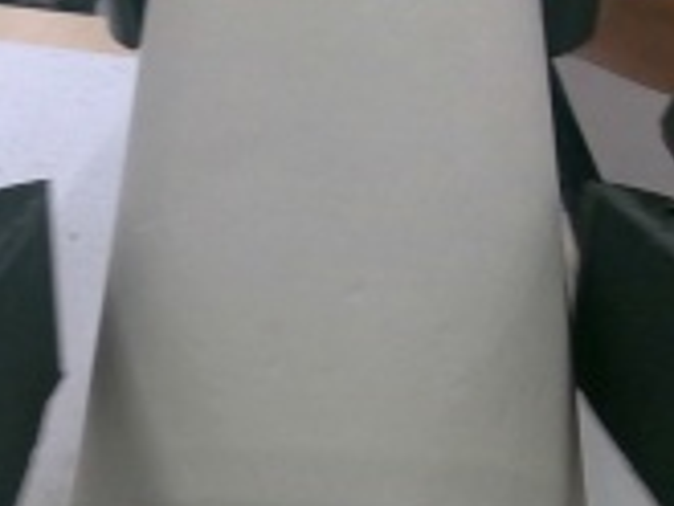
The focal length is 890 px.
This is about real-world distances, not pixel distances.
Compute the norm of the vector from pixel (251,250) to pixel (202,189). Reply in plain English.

approx 0.010 meters

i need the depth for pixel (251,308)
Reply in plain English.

Its depth is about 0.087 meters.

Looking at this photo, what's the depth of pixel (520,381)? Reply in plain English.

Close to 0.091 meters.

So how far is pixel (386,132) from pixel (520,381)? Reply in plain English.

I get 0.029 meters.

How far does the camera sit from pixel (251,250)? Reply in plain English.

I'd say 0.089 meters.

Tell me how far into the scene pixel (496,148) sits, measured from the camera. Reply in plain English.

It's roughly 0.099 meters from the lens.

